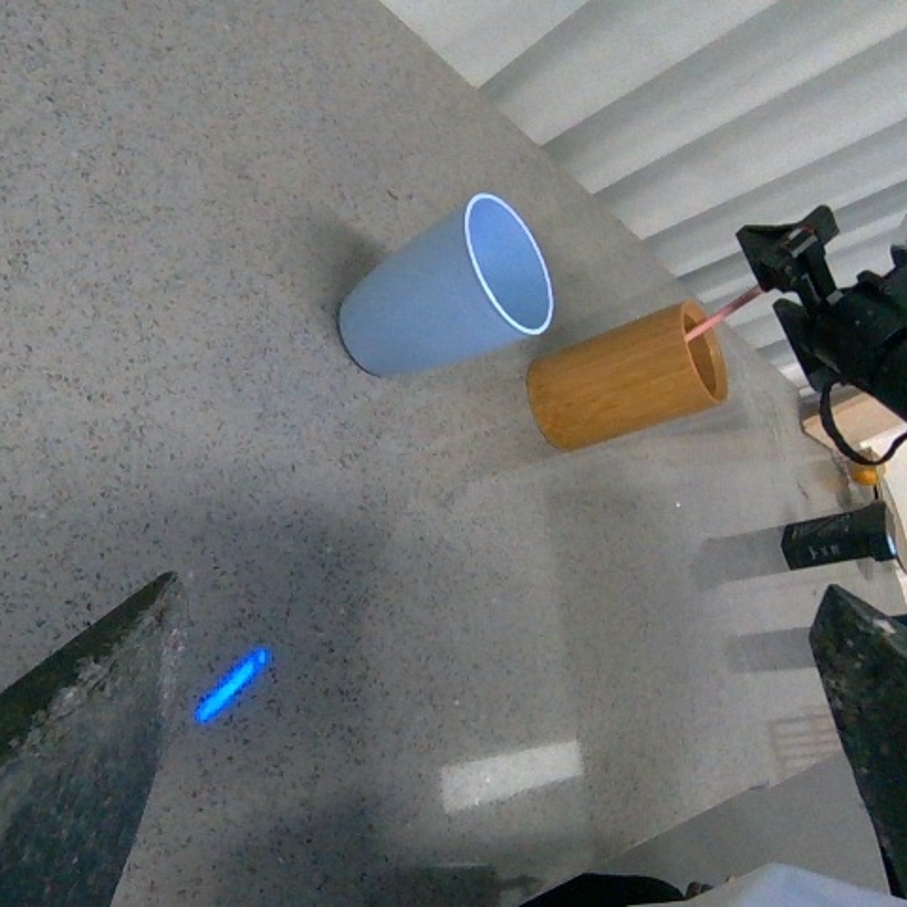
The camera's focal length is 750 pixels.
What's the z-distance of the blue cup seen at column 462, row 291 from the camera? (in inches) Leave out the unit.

14.2

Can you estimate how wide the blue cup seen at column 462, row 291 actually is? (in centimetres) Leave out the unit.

6.6

